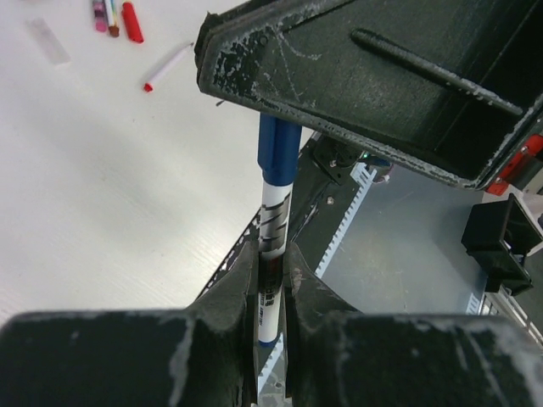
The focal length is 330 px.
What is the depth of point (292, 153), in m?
0.10
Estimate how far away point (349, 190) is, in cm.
50.1
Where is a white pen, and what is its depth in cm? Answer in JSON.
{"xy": [163, 71], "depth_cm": 36.3}
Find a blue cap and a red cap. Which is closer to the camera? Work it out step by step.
Blue cap: pixel (280, 136), depth ≈ 9.7 cm
Red cap: pixel (129, 13), depth ≈ 34.6 cm
Compare the depths: 9.7 < 34.6
Closer to the camera: blue cap
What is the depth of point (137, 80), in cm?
35.0
